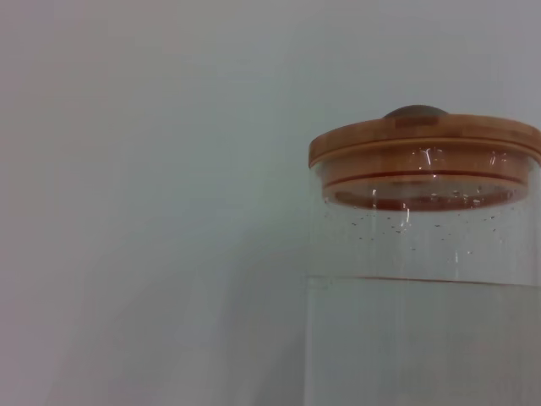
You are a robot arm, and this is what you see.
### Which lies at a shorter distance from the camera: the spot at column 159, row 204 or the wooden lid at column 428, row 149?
wooden lid at column 428, row 149

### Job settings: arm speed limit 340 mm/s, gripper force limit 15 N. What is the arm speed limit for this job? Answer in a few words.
340 mm/s

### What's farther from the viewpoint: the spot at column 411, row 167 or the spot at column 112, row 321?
spot at column 112, row 321

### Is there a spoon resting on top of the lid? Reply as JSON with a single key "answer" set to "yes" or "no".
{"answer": "no"}

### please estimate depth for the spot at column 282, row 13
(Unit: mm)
496

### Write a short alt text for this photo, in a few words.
Clear container with a wooden lid against a pale background

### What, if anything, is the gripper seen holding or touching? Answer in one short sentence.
No gripper is visible in the photo, so nothing is seen being held or touched.

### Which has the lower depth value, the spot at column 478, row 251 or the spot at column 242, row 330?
spot at column 478, row 251

